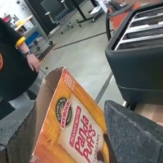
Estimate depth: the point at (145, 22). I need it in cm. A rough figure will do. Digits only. 49
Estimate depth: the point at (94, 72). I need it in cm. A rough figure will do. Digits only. 267
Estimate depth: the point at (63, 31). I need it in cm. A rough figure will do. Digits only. 522
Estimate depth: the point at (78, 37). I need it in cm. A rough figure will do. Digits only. 419
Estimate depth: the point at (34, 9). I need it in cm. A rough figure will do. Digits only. 486
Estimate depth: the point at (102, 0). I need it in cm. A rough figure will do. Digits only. 339
